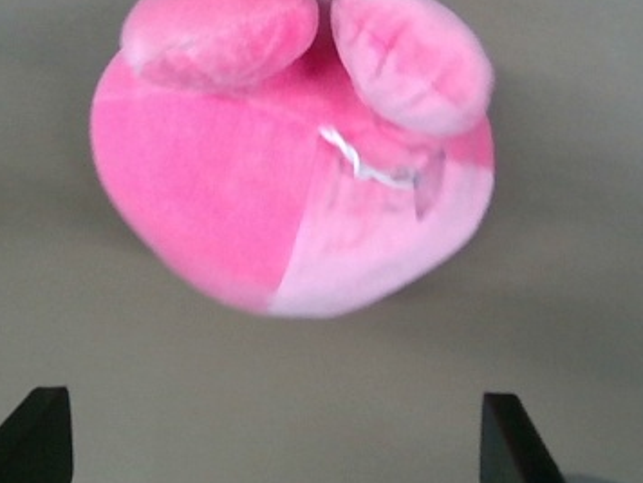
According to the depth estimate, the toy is 9.6 inches from the camera.
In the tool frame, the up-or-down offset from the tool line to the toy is 2.1 inches up.
